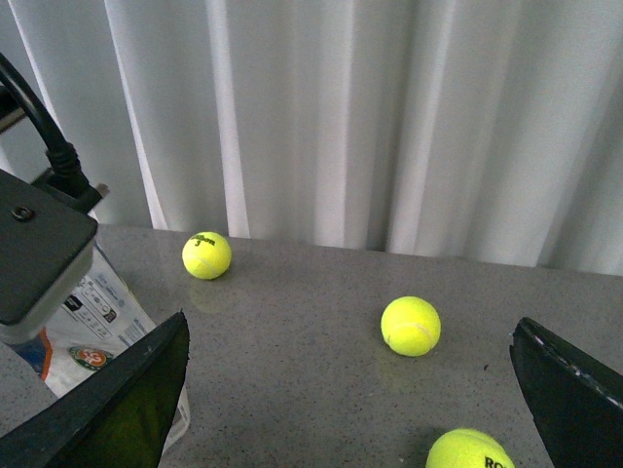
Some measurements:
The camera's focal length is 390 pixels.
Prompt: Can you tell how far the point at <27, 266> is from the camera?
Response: It's 13.4 centimetres away.

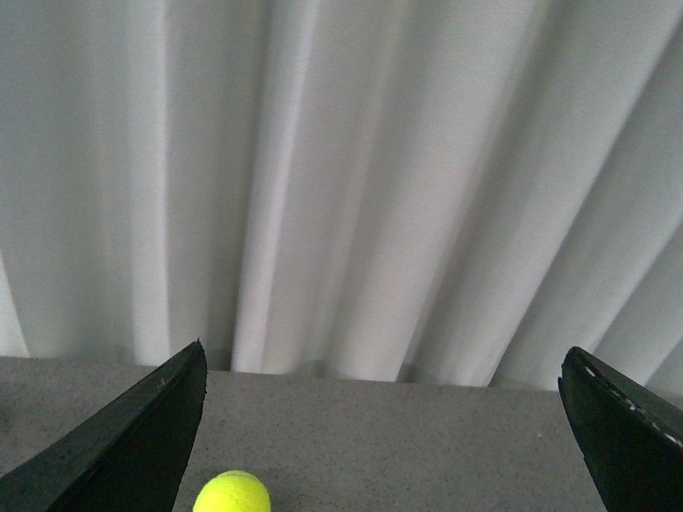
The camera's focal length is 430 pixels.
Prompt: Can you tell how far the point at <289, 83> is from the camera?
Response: It's 40.3 centimetres away.

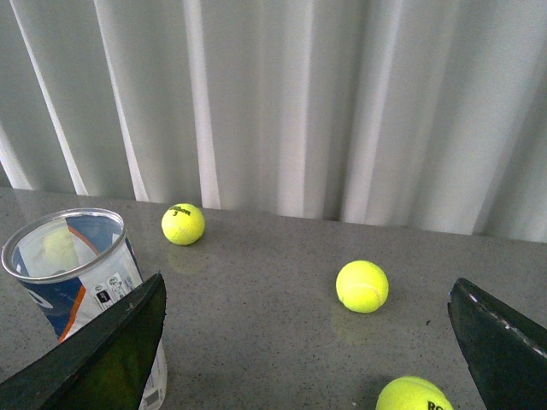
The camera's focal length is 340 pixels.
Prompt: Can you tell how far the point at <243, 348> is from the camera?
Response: It's 40.8 centimetres away.

